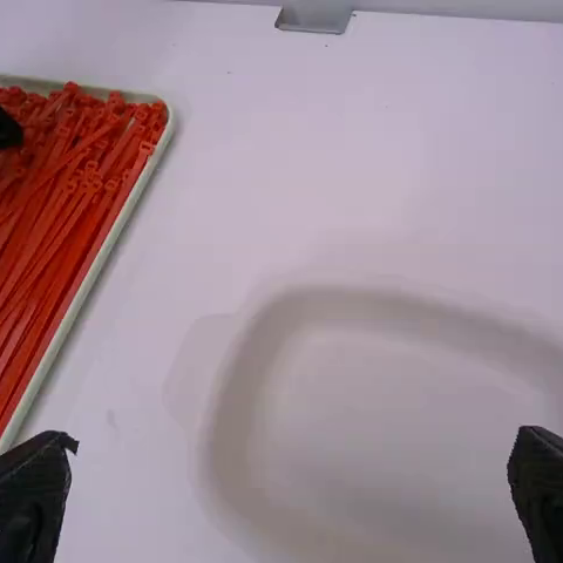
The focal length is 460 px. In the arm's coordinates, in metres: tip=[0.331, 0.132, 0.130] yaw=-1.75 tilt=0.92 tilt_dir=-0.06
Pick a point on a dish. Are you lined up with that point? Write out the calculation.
Dish: pixel (406, 411)
Going straight down, the gripper lands at: (344, 489)
Error right in the image ≈ 0.036 m
Error up in the image ≈ 0.038 m
Image right, in the arm's axes = (cos(yaw), sin(yaw)) = (cos(-1.75), sin(-1.75)) = (-0.178, -0.984)
Image up, in the arm's axes = (-sin(yaw), cos(yaw)) = (0.984, -0.178)
Move = error right * image right + error up * image up = 0.036 * (-0.178, -0.984) + 0.038 * (0.984, -0.178) = (0.031, -0.042) m
New position = tip + move = (0.331, 0.132) + (0.031, -0.042) = (0.362, 0.090) m
Distance to move = sqrt(0.031^2 + (-0.042)^2) = 0.052 m
Lined up (within 0.02 m)? 0.052 >= 0.02, so no
